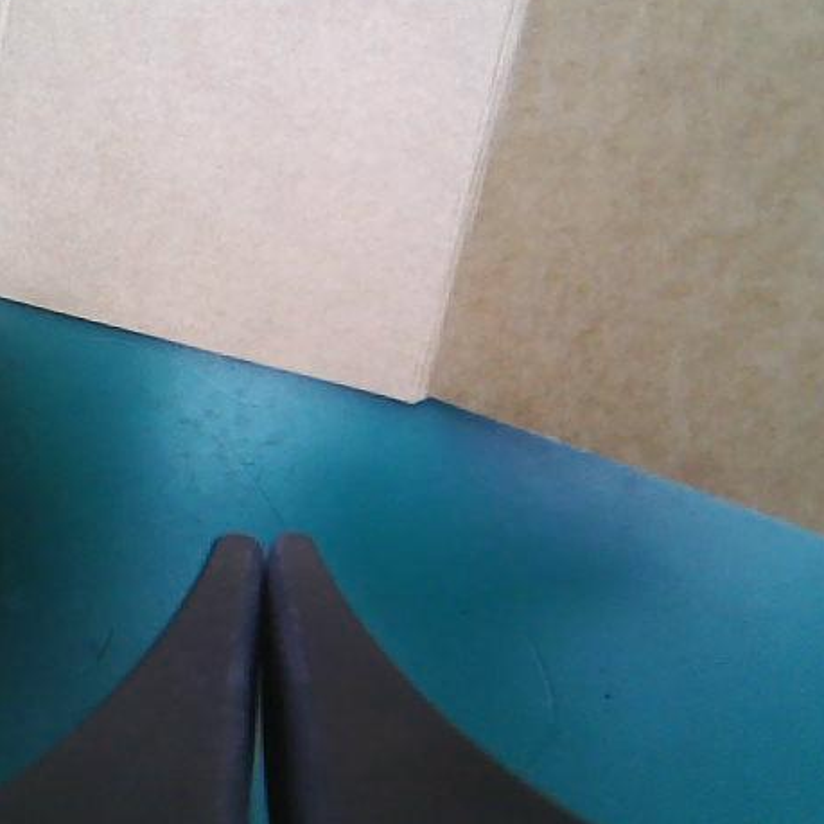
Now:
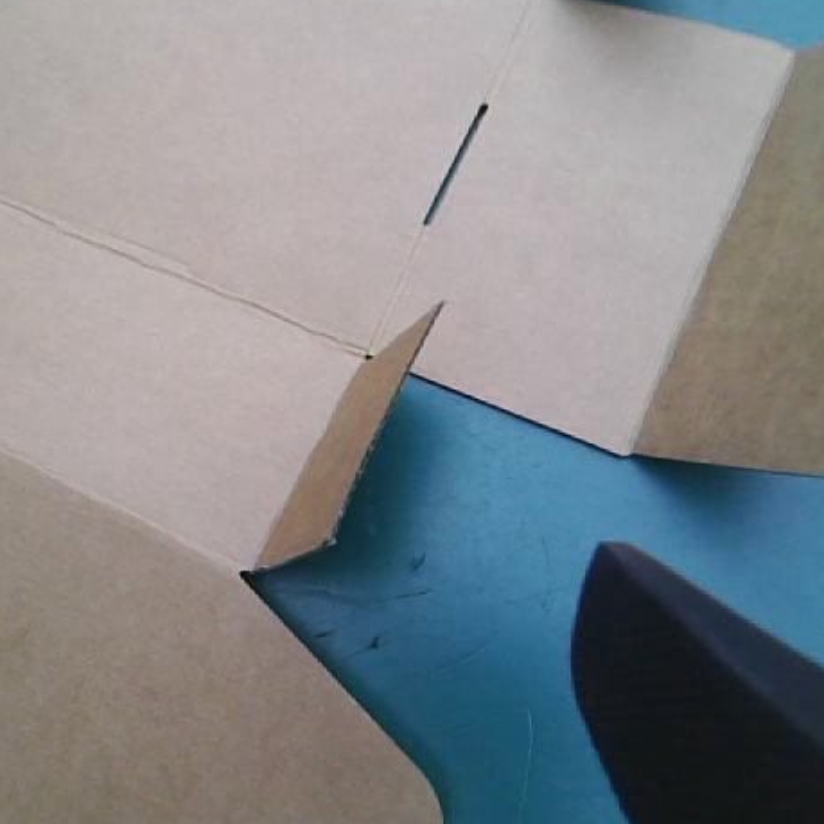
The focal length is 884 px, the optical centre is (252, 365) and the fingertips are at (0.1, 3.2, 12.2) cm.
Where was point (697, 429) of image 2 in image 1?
[534, 360]
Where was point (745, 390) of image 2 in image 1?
[619, 278]
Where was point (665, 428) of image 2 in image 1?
[477, 354]
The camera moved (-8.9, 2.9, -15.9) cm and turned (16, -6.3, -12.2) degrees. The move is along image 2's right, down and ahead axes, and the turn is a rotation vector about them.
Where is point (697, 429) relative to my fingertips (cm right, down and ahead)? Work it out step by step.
Match in image 1: (534, 360)
Lens distortion: small
Without the rotation = (534, 360) rotated by (-16, 6.3, 12.2) degrees = (629, 695)
Shift in y = 695 - 429 = 266 px
Pixels from centre = 695 - 365 = 330 px
Depth = (focal length * move down - pixels from centre * move ahead) / shift = (884 * 2.9 - 330 * (-15.9)) / 266 = (2563.6 - (-5247)) / 266 = 7810.6 / 266 = 29.4 cm
Right of the camera ~ 14.6 cm
Down from the camera ~ 2.1 cm
From the fingertips = (right, down, depth) - fingertips = (14.6, 2.1, 29.4) - (0.1, 3.2, 12.2) = (14.5, -1.1, 17.2) cm
Would closing now pinch that exact spot? no
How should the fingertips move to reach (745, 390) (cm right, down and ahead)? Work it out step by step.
Match in image 1: (619, 278)
Lens distortion: small
Without the rotation = (619, 278) rotated by (-16, 6.3, 12.2) degrees = (733, 625)
Shift in y = 625 - 390 = 235 px
Pixels from centre = 625 - 365 = 260 px
Depth = (focal length * move down - pixels from centre * move ahead) / shift = (884 * 2.9 - 260 * (-15.9)) / 235 = (2563.6 - (-4134)) / 235 = 6697.6 / 235 = 28.5 cm
Right of the camera ~ 15.7 cm
Down from the camera ~ 0.8 cm
From the fingertips = (right, down, depth) - fingertips = (15.7, 0.8, 28.5) - (0.1, 3.2, 12.2) = (15.6, -2.4, 16.3) cm
Would closing now pinch that exact spot? no
